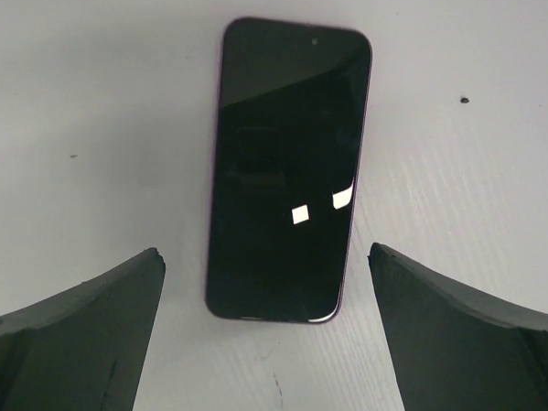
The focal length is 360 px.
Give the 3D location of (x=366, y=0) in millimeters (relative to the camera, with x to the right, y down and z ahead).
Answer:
(45, -100, 175)

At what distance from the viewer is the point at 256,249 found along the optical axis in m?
0.180

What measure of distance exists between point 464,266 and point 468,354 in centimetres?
13.7

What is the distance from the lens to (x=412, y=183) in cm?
18.9

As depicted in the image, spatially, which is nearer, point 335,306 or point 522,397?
point 522,397

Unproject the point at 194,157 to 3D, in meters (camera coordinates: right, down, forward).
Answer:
(-0.040, -0.024, 0.178)

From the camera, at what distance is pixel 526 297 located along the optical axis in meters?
0.203

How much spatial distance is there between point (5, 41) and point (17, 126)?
3.8cm

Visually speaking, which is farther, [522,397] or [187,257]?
[187,257]

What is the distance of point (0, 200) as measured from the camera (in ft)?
0.564

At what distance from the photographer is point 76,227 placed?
0.177 m

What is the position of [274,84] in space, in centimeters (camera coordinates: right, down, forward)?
(0.0, -5.7, 16.8)

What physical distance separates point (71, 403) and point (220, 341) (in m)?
0.116

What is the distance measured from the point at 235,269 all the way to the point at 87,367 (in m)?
0.098

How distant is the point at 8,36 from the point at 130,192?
0.293 ft

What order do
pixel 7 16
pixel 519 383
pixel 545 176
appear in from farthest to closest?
1. pixel 545 176
2. pixel 7 16
3. pixel 519 383

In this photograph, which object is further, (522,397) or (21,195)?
(21,195)

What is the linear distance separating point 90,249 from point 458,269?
0.197 metres

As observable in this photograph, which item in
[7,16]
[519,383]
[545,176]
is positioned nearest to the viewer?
[519,383]

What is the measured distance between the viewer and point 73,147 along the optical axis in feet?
0.564

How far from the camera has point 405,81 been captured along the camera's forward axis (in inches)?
7.15

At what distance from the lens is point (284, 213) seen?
17.8 centimetres

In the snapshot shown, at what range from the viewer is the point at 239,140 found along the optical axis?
0.171 m
